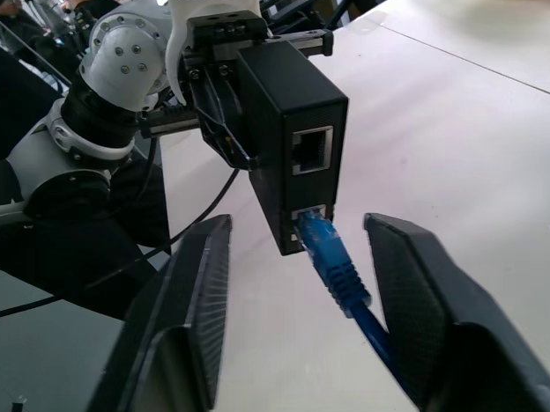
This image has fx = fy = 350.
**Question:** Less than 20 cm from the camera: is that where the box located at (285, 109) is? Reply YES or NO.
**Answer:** YES.

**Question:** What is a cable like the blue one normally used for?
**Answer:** It is normally used to connect devices to a wired network.

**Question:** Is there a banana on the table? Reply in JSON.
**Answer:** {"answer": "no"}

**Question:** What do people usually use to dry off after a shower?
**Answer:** A towel

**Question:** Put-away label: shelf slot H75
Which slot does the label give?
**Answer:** The label gives shelf slot H75.

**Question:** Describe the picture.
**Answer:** A robot arm's gripper holds a black box with a blue cable plugged into it above a pale table, with another gripper's dark fingers in the foreground.

